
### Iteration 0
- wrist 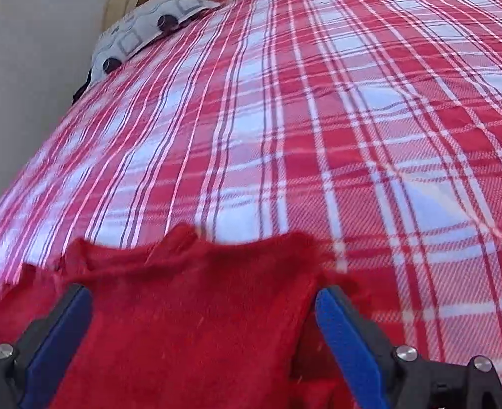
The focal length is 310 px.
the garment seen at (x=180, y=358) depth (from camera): 19.3cm.

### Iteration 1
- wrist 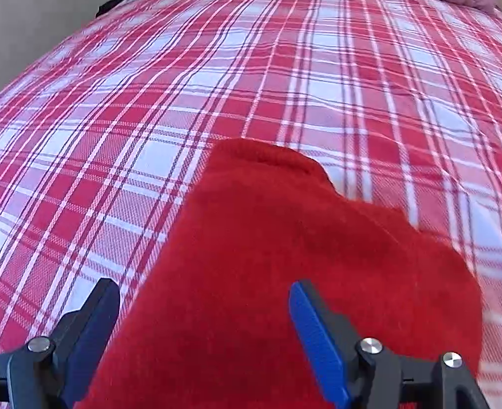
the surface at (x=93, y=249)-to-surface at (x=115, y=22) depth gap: 46.6cm.
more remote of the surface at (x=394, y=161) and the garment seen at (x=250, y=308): The surface at (x=394, y=161).

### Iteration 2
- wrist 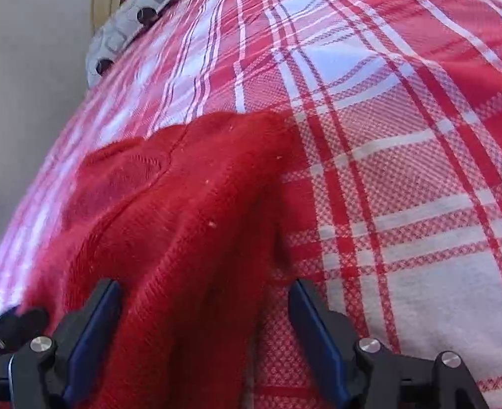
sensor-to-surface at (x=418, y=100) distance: 12.9cm.
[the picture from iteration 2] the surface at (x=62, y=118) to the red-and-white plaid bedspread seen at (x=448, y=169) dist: 223.1cm.
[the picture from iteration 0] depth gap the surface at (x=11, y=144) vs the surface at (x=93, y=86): 31.0cm.
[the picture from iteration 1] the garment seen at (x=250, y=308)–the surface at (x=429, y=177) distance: 20.9cm.
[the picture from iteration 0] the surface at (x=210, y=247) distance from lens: 24.7cm.
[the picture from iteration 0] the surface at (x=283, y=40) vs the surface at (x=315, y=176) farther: The surface at (x=283, y=40).
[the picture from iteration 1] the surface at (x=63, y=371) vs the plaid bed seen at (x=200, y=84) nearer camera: The surface at (x=63, y=371).
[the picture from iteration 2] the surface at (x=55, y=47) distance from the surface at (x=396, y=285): 219.3cm.
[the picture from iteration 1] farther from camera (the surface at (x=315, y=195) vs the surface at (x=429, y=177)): The surface at (x=429, y=177).
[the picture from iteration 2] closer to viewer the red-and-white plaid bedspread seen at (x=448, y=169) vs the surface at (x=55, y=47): The red-and-white plaid bedspread seen at (x=448, y=169).
